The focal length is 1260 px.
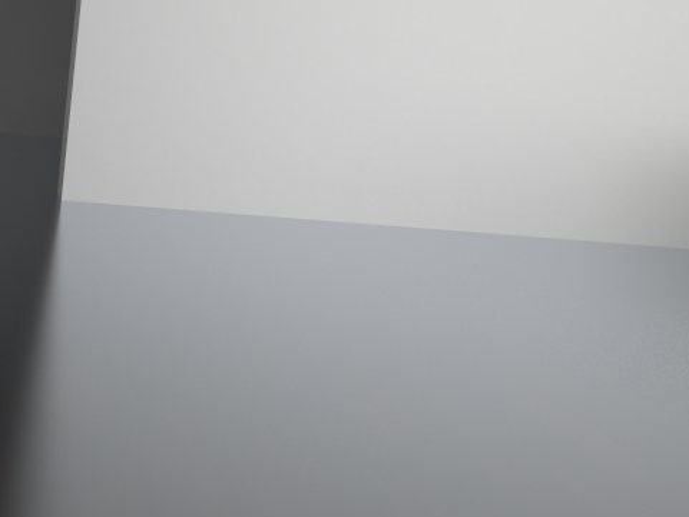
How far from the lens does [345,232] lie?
4901 millimetres

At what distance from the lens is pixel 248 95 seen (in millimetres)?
5090

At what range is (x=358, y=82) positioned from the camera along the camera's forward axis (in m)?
5.20

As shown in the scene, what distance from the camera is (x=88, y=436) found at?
191 centimetres

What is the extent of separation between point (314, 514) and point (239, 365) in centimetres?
82

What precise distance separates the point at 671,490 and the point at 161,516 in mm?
801

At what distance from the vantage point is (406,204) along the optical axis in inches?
210

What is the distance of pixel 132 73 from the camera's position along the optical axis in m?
4.95

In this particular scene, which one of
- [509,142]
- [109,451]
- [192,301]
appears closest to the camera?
[109,451]

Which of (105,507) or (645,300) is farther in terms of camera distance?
(645,300)

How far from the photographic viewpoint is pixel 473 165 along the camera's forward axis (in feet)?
17.7

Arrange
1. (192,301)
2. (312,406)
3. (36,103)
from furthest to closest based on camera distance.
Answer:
(36,103) > (192,301) > (312,406)

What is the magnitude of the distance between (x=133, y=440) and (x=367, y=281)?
1.86 meters

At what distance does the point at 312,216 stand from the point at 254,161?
34cm

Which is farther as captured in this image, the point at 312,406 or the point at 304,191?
the point at 304,191

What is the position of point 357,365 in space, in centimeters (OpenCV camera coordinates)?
(3, 21, 257)

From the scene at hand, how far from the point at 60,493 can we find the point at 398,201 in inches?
148

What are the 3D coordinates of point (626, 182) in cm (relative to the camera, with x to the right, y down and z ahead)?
(126, -34, 560)

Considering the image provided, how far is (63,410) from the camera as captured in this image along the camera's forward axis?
6.66ft

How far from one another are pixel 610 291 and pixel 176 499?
2.62m

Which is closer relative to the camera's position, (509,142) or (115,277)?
(115,277)

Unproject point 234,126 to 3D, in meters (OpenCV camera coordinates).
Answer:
(-0.45, -0.54, 5.09)

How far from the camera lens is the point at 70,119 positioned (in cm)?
492
